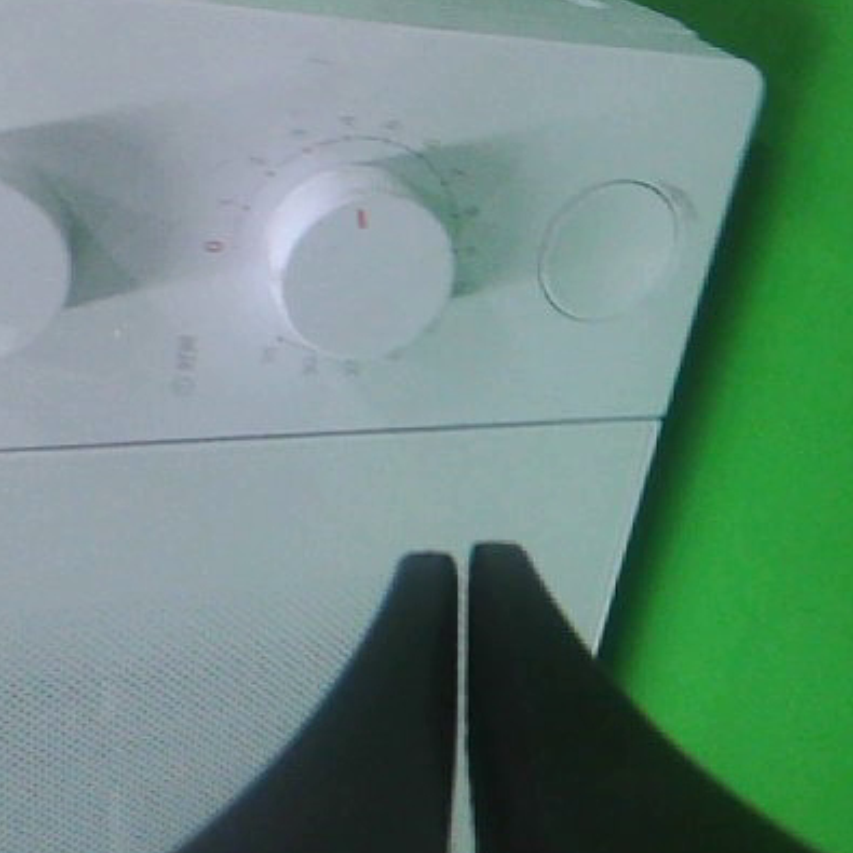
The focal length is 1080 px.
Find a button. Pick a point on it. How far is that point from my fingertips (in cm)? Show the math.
Where the fingertips would meet: pixel (443, 626), depth ≈ 12.0 cm
Button: pixel (614, 251), depth ≈ 24.2 cm
Forward = object depth − fingertip depth = 24.2 − 12.0 = 12.2 cm
Right of the fingertips ≈ 3.9 cm
Down from the fingertips ≈ -5.2 cm
Straight-line distance = √(forward² + right² + down²) = √(12.2² + 3.9² + (-5.2)²) = 13.8 cm
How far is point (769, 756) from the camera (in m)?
0.253
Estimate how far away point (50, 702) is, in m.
0.260
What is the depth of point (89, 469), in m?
0.232
